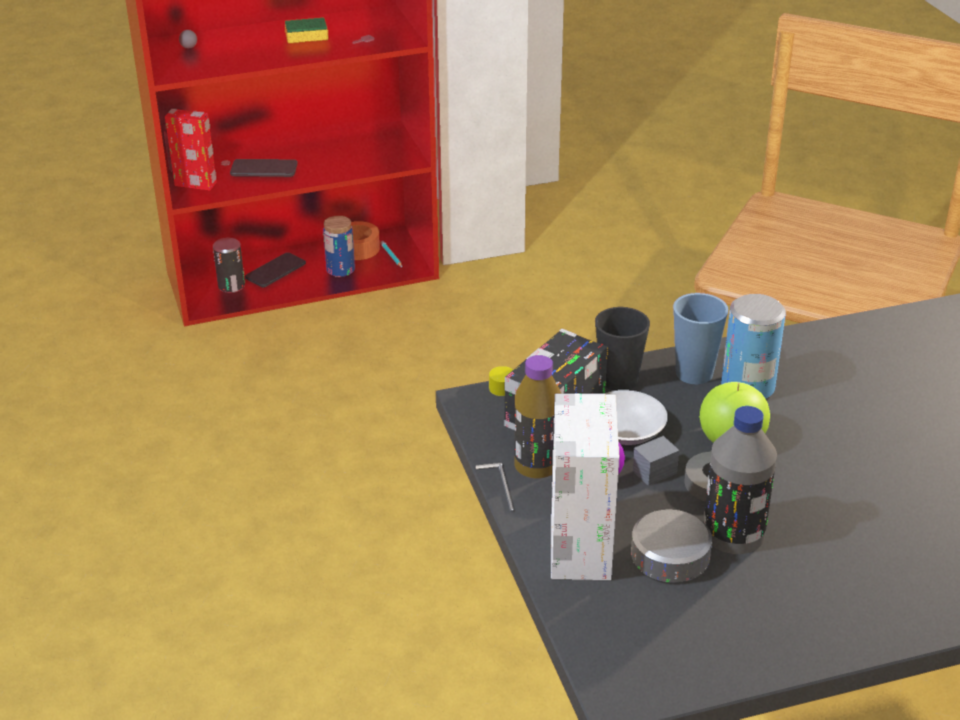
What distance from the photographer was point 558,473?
149.3cm

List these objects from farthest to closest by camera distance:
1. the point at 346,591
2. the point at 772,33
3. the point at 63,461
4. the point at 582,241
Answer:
1. the point at 772,33
2. the point at 582,241
3. the point at 63,461
4. the point at 346,591

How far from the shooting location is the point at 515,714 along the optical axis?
2561mm

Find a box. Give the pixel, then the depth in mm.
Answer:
(584,486), 1502 mm

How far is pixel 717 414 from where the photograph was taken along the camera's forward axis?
5.626ft

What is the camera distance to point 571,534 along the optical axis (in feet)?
5.057

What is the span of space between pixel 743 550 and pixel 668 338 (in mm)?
1891

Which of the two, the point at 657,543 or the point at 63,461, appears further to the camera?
the point at 63,461

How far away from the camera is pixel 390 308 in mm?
3583

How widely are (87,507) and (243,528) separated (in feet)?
1.087

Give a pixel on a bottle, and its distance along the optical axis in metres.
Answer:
(535, 419), 1.663 metres

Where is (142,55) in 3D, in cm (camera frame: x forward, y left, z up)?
(314.5, 71.7, 64.7)

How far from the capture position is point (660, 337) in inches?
136.93

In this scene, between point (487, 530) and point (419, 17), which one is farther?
point (419, 17)

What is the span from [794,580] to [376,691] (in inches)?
47.33

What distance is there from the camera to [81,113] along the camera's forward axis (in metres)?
4.440

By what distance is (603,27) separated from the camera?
16.197 feet

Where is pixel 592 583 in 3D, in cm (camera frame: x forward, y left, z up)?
(157.5, -12.0, -23.8)

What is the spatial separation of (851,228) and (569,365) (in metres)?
1.404
